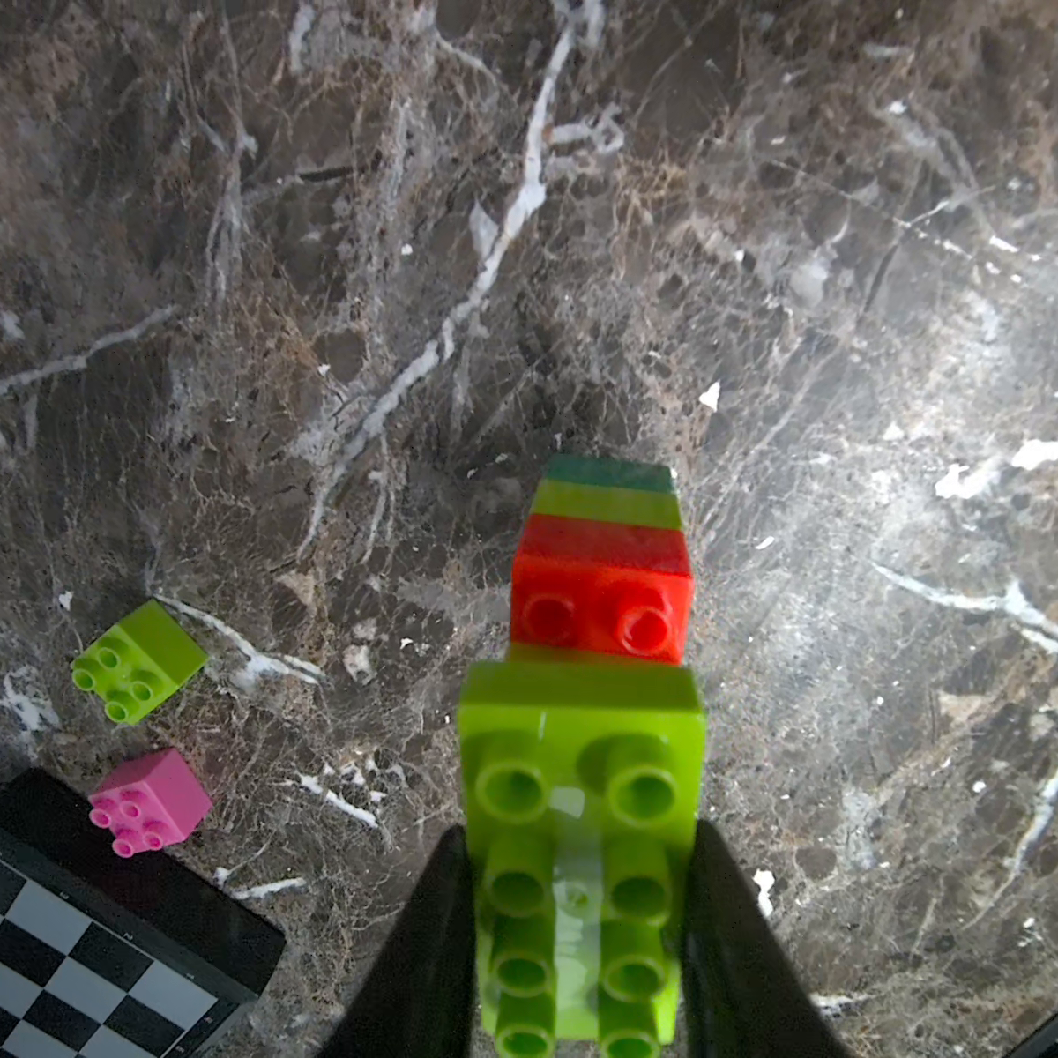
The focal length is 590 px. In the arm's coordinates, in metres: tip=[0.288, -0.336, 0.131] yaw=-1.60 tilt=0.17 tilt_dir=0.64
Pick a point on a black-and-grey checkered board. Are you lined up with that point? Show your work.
Black-and-grey checkered board: pixel (12, 975)
Where the gripper would land: (566, 848)
Error right in the picture ≈ -0.277 m
Error up in the picture ≈ -0.205 m
Picture right, in the arm's axes = (cos(yaw), sin(yaw)) = (cos(-1.60), sin(-1.60)) = (-0.029, -1.000)
Picture up, in the arm's axes = (-sin(yaw), cos(yaw)) = (1.000, -0.029)
Move = error right · picture right + error up · picture up = -0.277 · (-0.029, -1.000) + (-0.205) · (1.000, -0.029) = (-0.197, 0.283) m
Goal = tip + move = (0.288, -0.336) + (-0.197, 0.283) = (0.091, -0.053) m
Distance to move = √((-0.197)² + 0.283²) = 0.345 m
Lined up (within 0.02 m)? 0.345 ≥ 0.02, so no
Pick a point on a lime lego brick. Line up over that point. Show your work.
Lime lego brick: pixel (142, 659)
Where the gripper would land: (566, 848)
Error right in the picture ≈ -0.170 m
Error up in the picture ≈ -0.040 m, ignoring height (the point only appears above the landing spot because of the viewpoint)
Picture right, in the arm's axes = (cos(yaw), sin(yaw)) = (cos(-1.60), sin(-1.60)) = (-0.029, -1.000)
Picture up, in the arm's axes = (-sin(yaw), cos(yaw)) = (1.000, -0.029)
Move = error right · picture right + error up · picture up = -0.170 · (-0.029, -1.000) + (-0.040) · (1.000, -0.029) = (-0.035, 0.171) m
Goal = tip + move = (0.288, -0.336) + (-0.035, 0.171) = (0.253, -0.165) m
Distance to move = √((-0.035)² + 0.171²) = 0.175 m
Lined up to begin with (within 0.02 m)? 0.175 ≥ 0.02, so no
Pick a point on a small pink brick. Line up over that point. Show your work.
Small pink brick: pixel (148, 799)
Where the gripper would land: (566, 848)
Error right in the picture ≈ -0.186 m
Error up in the picture ≈ -0.104 m, ignoring height (the point only appears above the landing spot because of the viewpoint)
Picture right, in the arm's axes = (cos(yaw), sin(yaw)) = (cos(-1.60), sin(-1.60)) = (-0.029, -1.000)
Picture up, in the arm's axes = (-sin(yaw), cos(yaw)) = (1.000, -0.029)
Move = error right · picture right + error up · picture up = -0.186 · (-0.029, -1.000) + (-0.104) · (1.000, -0.029) = (-0.099, 0.189) m
Goal = tip + move = (0.288, -0.336) + (-0.099, 0.189) = (0.189, -0.147) m
Distance to move = √((-0.099)² + 0.189²) = 0.213 m
Lined up to begin with (within 0.02 m)? 0.213 ≥ 0.02, so no
